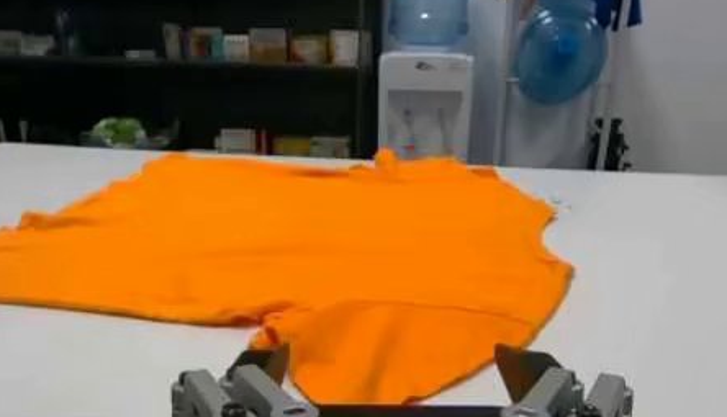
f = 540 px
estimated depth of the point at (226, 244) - 526 millimeters
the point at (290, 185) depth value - 706 millimeters
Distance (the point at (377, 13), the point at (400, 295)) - 1736 millimeters
